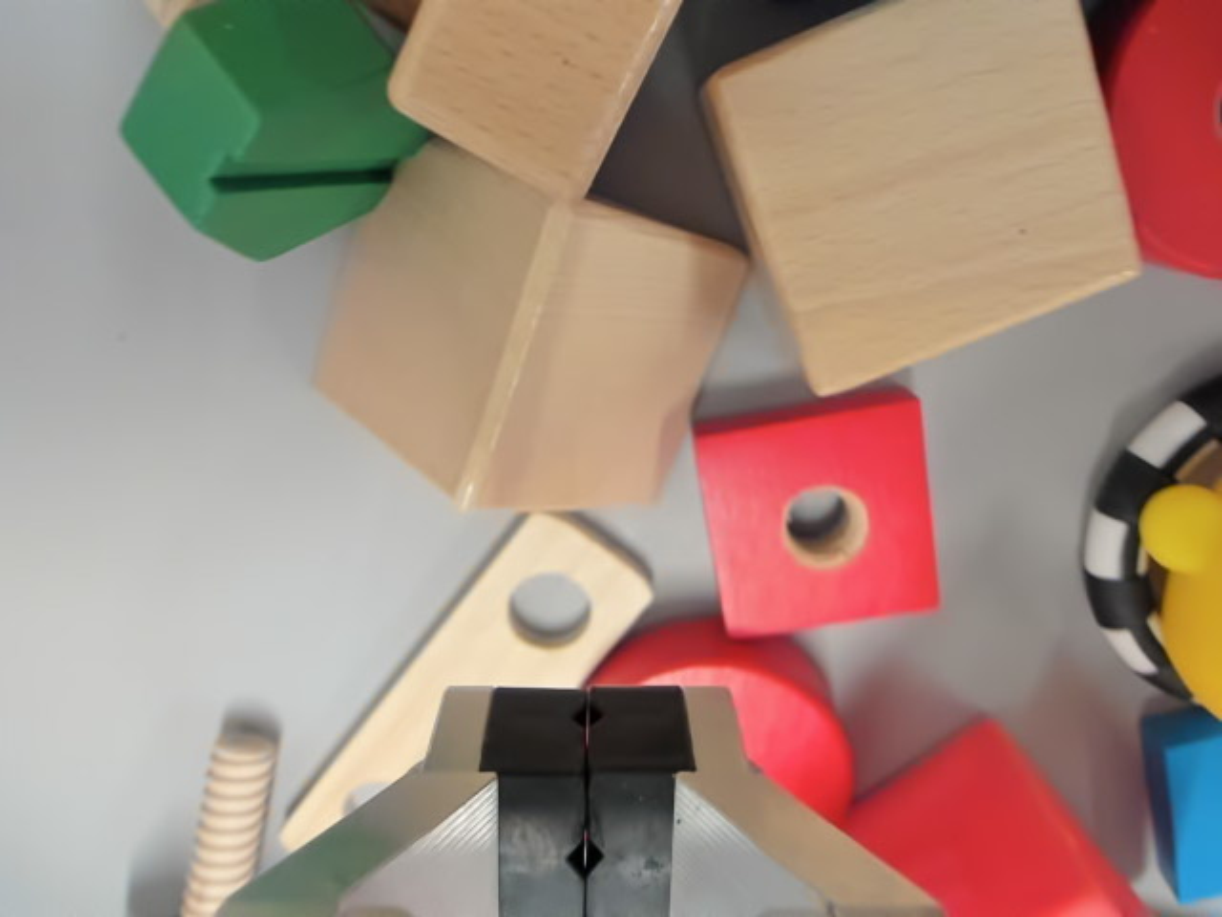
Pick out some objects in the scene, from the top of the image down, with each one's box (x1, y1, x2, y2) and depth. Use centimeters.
- natural wooden block: [706, 0, 1140, 394], 12.4 cm
- green wooden block: [122, 0, 428, 260], 10.8 cm
- natural wooden block: [390, 0, 680, 199], 10.0 cm
- red round wooden disc: [1106, 0, 1222, 277], 12.7 cm
- natural wooden block: [317, 141, 747, 508], 12.5 cm
- black and white ring: [1083, 376, 1222, 699], 15.5 cm
- red square wooden block: [695, 390, 939, 638], 15.9 cm
- natural wooden block: [281, 516, 653, 850], 16.4 cm
- red round wooden disc: [590, 619, 853, 823], 15.7 cm
- blue wooden block: [1142, 709, 1222, 904], 16.5 cm
- red square wooden block: [848, 720, 1149, 917], 14.8 cm
- wooden threaded screw: [181, 734, 277, 917], 16.6 cm

